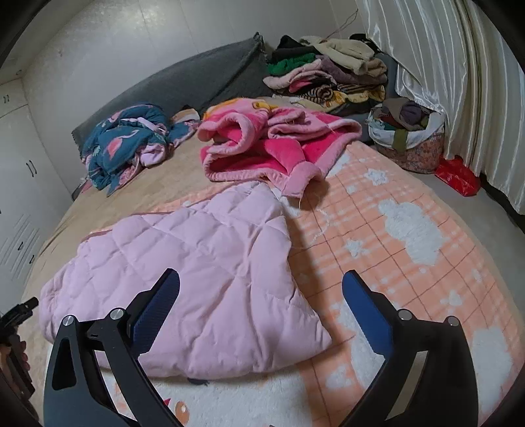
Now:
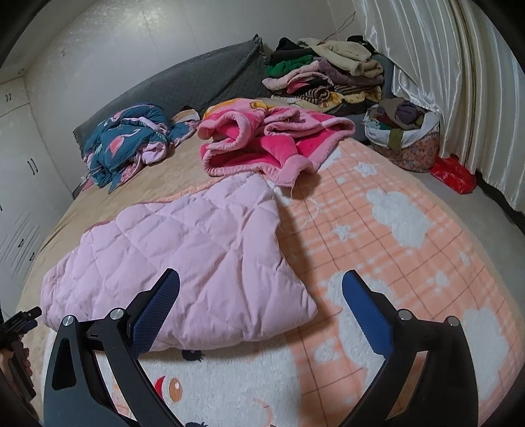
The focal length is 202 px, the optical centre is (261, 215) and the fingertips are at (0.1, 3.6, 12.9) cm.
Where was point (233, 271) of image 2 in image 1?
[241, 302]
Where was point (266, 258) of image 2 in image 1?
[278, 289]
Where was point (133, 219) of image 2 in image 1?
[129, 233]
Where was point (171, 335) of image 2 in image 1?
[176, 367]
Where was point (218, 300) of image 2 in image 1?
[226, 334]
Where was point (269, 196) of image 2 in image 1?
[277, 212]
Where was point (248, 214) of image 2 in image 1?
[255, 233]
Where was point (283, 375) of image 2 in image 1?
[294, 401]
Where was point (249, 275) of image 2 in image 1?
[259, 305]
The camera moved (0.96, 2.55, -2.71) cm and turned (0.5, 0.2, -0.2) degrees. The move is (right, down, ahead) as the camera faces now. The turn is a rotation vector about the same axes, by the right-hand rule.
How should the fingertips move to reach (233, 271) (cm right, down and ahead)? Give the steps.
Match in image 1: (241, 302)
Lens distortion: too large to triangulate
Depth ≈ 20.5 cm
Right of the camera ≈ -2.9 cm
Down from the camera ≈ 5.9 cm
Offset = (right, down, depth) - fingertips = (-2.9, 5.9, 20.5) - (0.1, 3.6, 12.9) = (-3.0, 2.3, 7.6) cm
Between the fingers? no
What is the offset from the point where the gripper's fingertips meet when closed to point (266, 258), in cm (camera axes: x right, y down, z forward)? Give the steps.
Match in image 1: (278, 289)
Lens distortion: too large to triangulate
Depth ≈ 20.6 cm
Right of the camera = (x - centre x) · depth / focal length = (266 - 261) · 20.6 / 202 = 0.5 cm
Down from the camera = (y - centre y) · depth / focal length = (258 - 215) · 20.6 / 202 = 4.4 cm
Offset = (right, down, depth) - fingertips = (0.5, 4.4, 20.6) - (0.1, 3.6, 12.9) = (0.4, 0.8, 7.7) cm
Between the fingers? no
